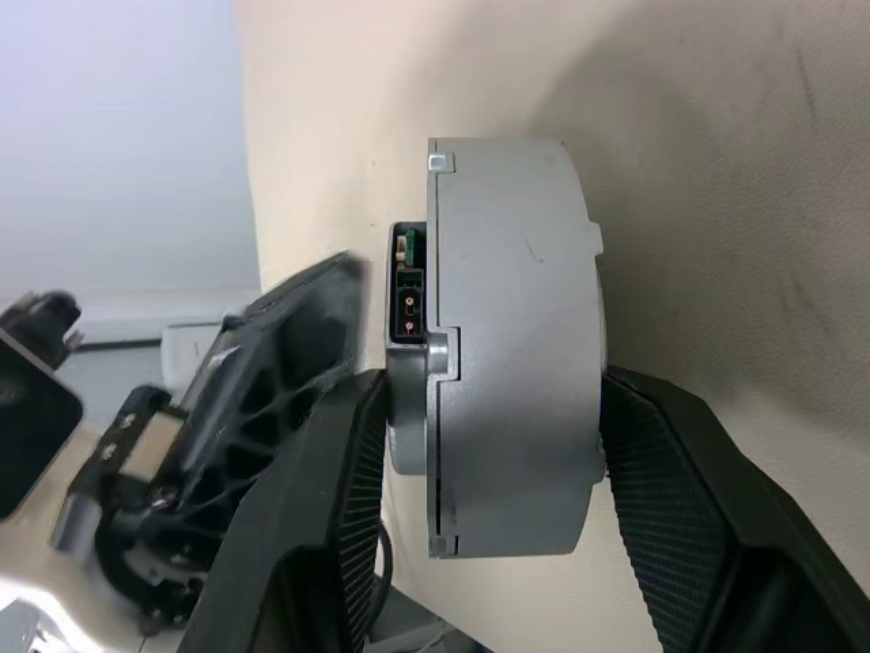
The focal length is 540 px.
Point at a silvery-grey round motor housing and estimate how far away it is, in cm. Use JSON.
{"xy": [496, 343], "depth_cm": 8.2}
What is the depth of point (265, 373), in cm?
10.6
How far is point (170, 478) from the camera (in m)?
0.113
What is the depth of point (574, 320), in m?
0.083
